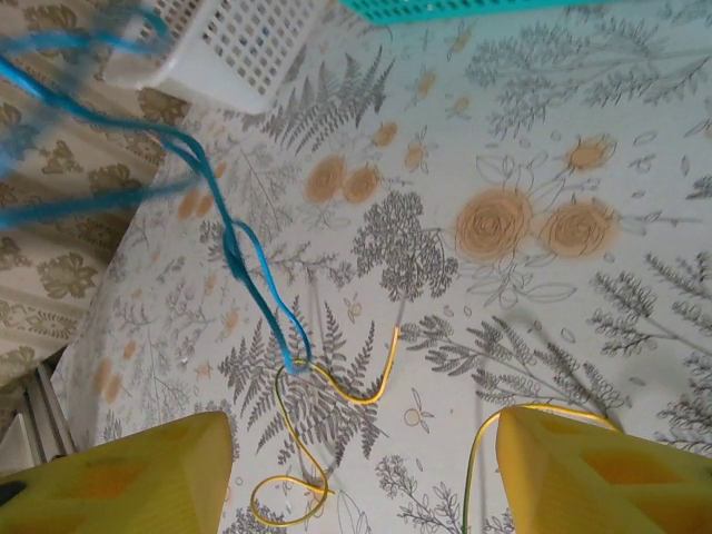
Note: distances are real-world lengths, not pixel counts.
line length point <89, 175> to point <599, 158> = 24.6 inches.
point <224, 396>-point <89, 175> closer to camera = Point <224, 396>.
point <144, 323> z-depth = 17.1 inches.
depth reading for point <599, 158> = 7.8 inches.
